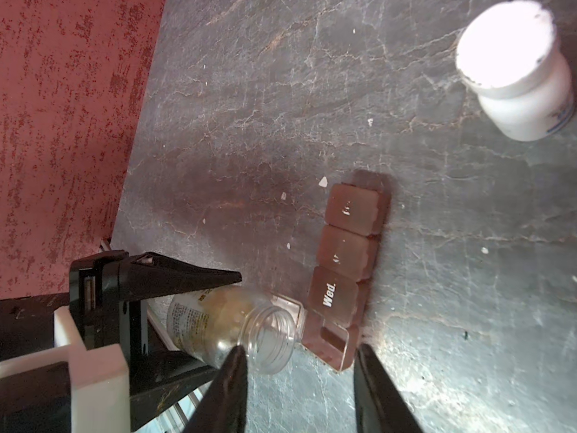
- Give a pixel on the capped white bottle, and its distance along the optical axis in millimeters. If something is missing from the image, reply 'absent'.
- (516, 74), 106 mm
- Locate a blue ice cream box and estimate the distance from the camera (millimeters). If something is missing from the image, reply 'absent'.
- absent
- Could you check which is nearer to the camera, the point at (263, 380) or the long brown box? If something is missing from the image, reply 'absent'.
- The long brown box
